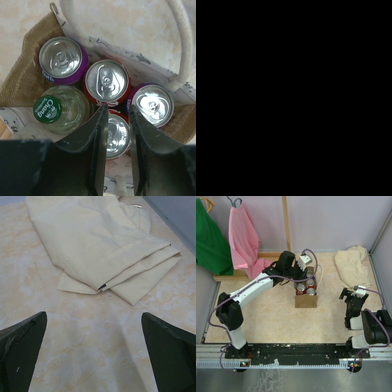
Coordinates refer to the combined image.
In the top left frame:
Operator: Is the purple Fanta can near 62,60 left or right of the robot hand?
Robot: left
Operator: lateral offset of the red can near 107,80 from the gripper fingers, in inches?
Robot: left: 0.6 in
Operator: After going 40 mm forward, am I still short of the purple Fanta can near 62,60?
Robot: yes
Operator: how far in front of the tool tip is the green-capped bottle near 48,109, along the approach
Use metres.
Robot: approximately 0.009 m
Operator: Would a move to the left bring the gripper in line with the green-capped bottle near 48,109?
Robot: yes
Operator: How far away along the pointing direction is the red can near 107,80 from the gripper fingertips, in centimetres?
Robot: approximately 7.1 cm
